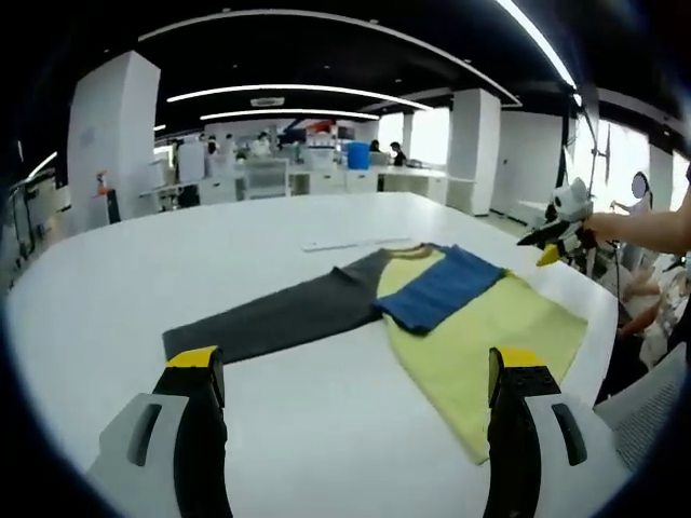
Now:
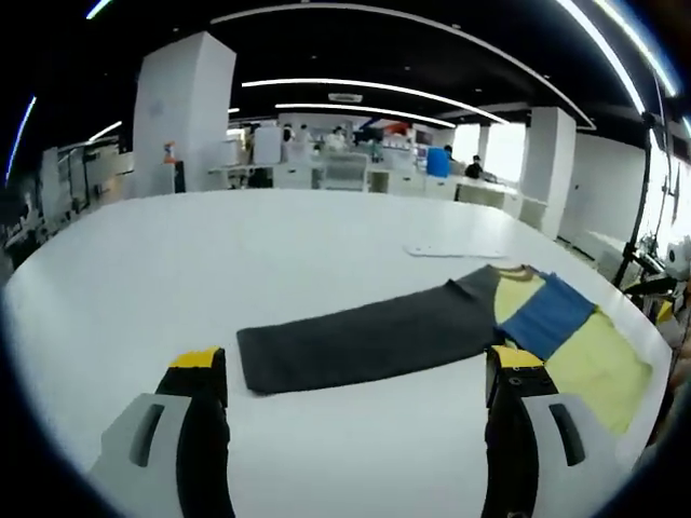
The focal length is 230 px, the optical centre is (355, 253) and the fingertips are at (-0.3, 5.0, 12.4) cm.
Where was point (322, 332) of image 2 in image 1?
[220, 325]
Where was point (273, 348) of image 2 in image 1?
[183, 342]
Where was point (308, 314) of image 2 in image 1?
[212, 313]
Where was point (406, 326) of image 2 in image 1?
[289, 312]
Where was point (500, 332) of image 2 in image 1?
[378, 308]
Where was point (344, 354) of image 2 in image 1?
[237, 339]
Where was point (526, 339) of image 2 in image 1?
[407, 312]
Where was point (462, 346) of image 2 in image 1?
[338, 324]
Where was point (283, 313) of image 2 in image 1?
[194, 314]
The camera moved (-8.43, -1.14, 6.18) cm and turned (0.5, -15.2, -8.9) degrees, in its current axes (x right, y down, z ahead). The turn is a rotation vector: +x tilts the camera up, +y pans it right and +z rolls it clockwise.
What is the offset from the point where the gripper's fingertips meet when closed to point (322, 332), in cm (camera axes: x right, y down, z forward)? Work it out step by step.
Match in image 1: (220, 325)
Lens distortion: too large to triangulate
Depth by eye ≈ 24.3 cm
Right of the camera ≈ -3.7 cm
Down from the camera ≈ 8.8 cm
Offset = (right, down, depth) - fingertips = (-3.7, 8.8, 24.3) - (-0.3, 5.0, 12.4) = (-3.4, 3.8, 11.9) cm
Between the fingers? no
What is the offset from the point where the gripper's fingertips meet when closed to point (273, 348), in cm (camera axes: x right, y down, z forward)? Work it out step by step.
Match in image 1: (183, 342)
Lens distortion: too large to triangulate
Depth by eye ≈ 21.3 cm
Right of the camera ≈ -8.5 cm
Down from the camera ≈ 9.8 cm
Offset = (right, down, depth) - fingertips = (-8.5, 9.8, 21.3) - (-0.3, 5.0, 12.4) = (-8.2, 4.8, 8.9) cm
Between the fingers? no
